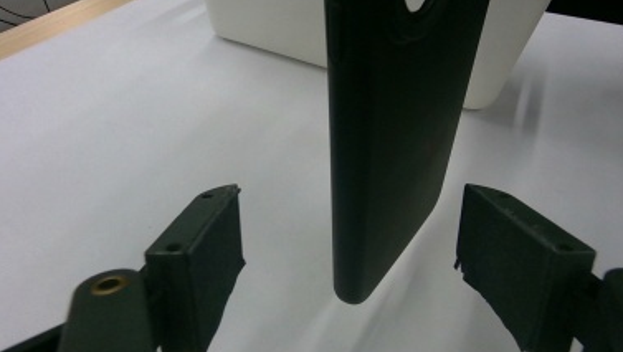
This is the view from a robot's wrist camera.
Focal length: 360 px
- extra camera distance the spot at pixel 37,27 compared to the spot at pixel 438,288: 21.2 centimetres.
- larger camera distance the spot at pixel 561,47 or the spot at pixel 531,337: The spot at pixel 561,47.
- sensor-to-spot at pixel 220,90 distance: 29.9 centimetres.
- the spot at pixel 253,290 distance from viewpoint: 18.3 centimetres.
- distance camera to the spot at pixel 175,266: 6.7 centimetres.
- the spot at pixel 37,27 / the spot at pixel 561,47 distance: 55.8 centimetres.
